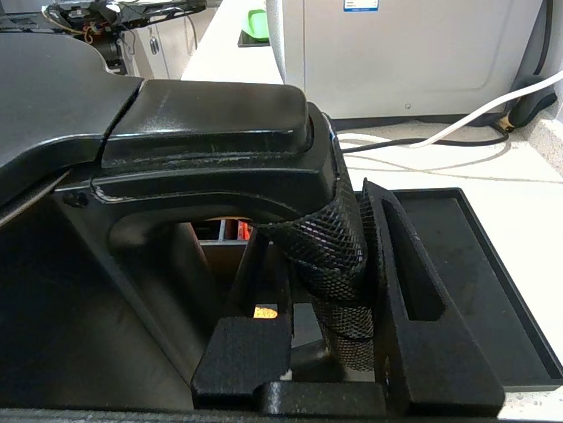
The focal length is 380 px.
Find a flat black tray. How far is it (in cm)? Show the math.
Location: (467, 264)
Edges: (425, 190), (539, 389)
Apparent span = √((539 - 425)² + (389 - 190)²) = 229 px
Physical span ≈ 24.0 cm
Distance from the camera = focal length × physical span / apparent span = 380 × 24.0 / 229 = 39.8 cm
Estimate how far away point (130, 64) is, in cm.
138.7
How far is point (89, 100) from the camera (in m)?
0.091
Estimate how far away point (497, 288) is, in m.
0.365
